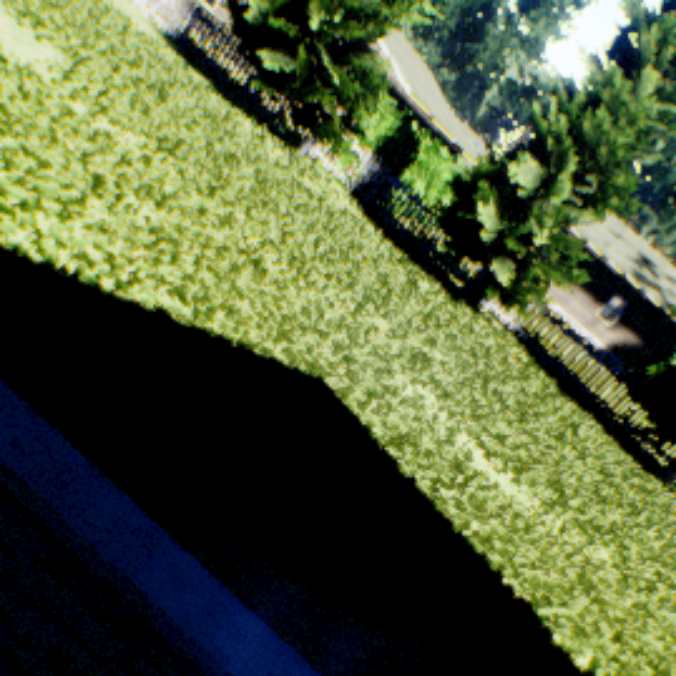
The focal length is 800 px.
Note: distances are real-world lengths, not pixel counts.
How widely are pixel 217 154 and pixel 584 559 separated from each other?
9318mm

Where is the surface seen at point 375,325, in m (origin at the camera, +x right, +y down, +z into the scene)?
(0.58, -0.10, 12.37)

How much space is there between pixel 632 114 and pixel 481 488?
47.9 feet

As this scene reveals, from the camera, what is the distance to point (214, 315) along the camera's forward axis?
7.89 m

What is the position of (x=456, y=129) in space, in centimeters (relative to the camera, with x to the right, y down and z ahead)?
(656, -1094, 4698)

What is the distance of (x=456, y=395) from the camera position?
12.0 metres

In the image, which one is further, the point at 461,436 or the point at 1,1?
the point at 1,1

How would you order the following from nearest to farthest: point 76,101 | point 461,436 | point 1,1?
point 461,436
point 76,101
point 1,1

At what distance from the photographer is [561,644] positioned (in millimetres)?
6761

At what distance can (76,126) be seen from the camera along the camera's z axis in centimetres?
1028

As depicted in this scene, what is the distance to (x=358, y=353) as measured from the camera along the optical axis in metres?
10.3

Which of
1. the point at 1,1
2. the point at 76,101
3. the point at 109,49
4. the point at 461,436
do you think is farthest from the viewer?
the point at 109,49

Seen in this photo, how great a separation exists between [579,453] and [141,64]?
1197cm

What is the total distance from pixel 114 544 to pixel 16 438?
1.63ft

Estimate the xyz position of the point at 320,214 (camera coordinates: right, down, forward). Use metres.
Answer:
(-0.34, -2.40, 17.57)

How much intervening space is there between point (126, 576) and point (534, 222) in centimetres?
1981

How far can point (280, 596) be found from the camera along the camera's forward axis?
15.0ft

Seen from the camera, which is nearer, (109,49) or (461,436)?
(461,436)

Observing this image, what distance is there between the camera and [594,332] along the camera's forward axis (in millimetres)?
44972

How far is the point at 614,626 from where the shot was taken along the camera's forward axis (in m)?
8.04

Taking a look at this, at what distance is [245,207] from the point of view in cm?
1333

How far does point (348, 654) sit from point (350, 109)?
21.4 meters
